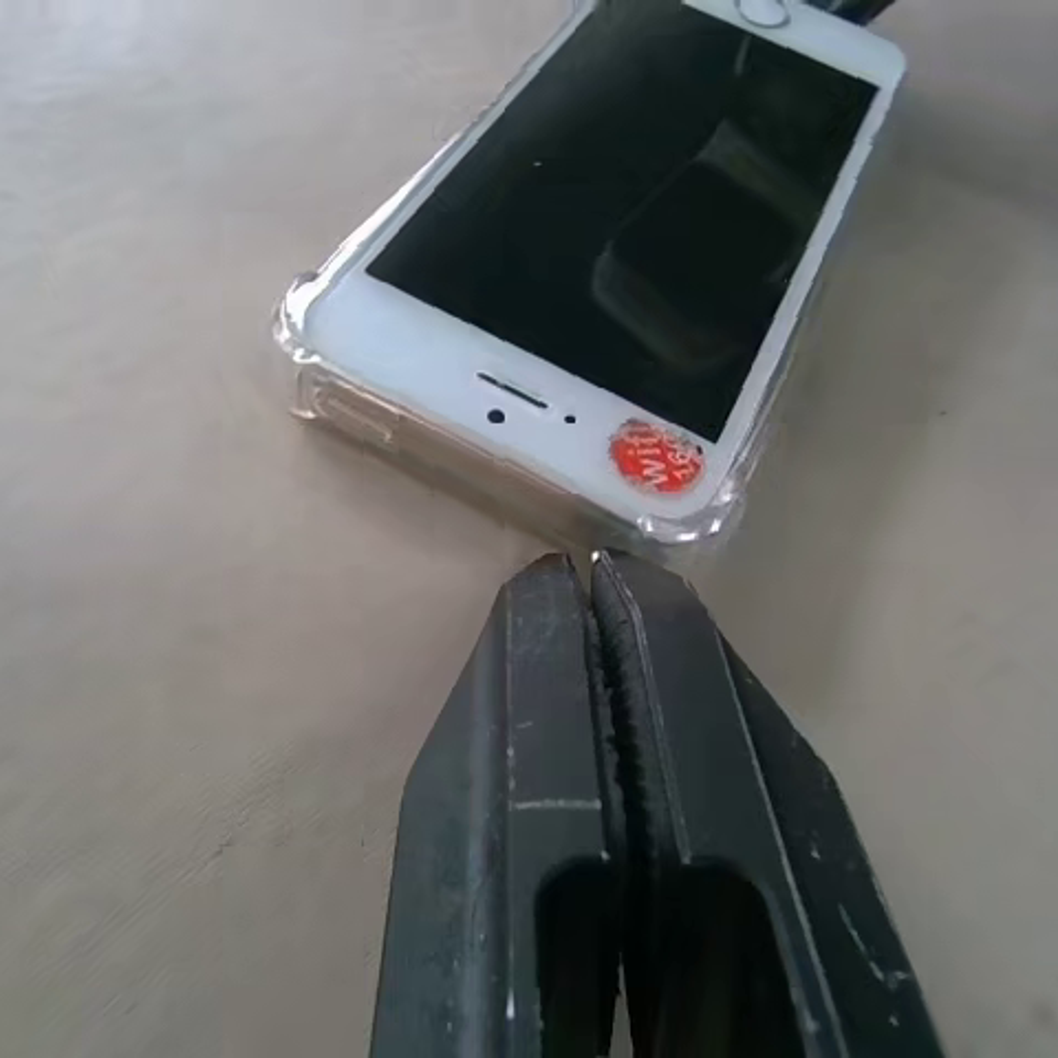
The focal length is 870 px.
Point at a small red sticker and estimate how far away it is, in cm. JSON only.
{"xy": [655, 457], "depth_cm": 10.7}
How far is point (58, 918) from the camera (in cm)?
8.0
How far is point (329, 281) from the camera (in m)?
0.117
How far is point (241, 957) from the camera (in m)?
0.080
